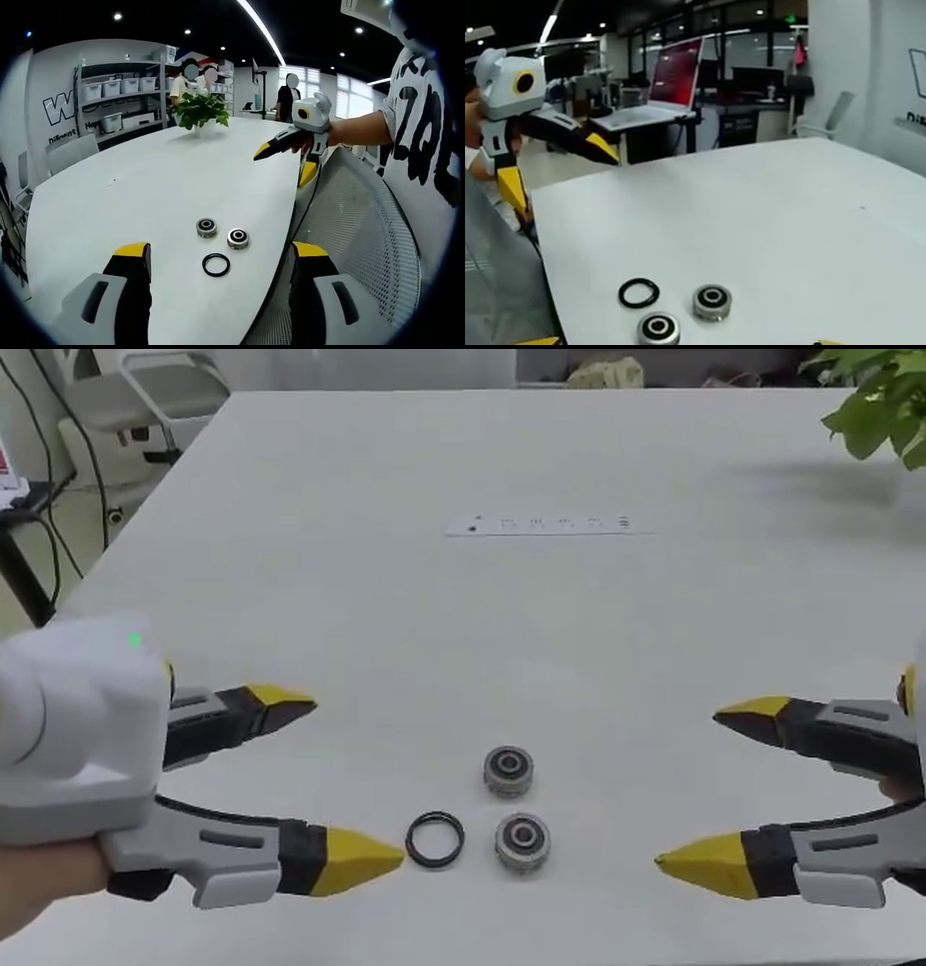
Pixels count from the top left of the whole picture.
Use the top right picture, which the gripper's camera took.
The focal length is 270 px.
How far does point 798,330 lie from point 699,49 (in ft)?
2.270

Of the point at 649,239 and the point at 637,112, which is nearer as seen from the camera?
the point at 649,239

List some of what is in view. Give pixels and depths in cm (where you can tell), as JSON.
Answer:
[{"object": "ring", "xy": [637, 294]}, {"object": "wheels", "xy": [657, 330], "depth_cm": 21.5}]

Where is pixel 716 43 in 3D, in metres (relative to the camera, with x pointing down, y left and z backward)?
(-1.922, -0.317, -3.702)

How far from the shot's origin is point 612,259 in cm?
33.6

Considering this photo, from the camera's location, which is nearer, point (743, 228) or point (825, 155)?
point (743, 228)

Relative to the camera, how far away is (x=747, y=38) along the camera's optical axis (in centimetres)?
338.9

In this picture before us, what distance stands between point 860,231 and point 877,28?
209.5cm

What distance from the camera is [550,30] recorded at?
3716 millimetres

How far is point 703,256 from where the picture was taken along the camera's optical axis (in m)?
0.349

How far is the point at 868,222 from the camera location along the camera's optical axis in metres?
0.448

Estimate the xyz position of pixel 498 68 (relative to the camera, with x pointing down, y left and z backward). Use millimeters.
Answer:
(-118, 202, -217)

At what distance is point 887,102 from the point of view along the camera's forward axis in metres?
1.704

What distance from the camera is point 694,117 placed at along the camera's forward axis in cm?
79.6

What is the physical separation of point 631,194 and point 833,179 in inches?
19.83

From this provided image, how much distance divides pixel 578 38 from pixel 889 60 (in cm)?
459.9

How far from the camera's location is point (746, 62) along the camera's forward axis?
349.1cm

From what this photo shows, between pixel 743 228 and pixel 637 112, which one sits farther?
pixel 637 112
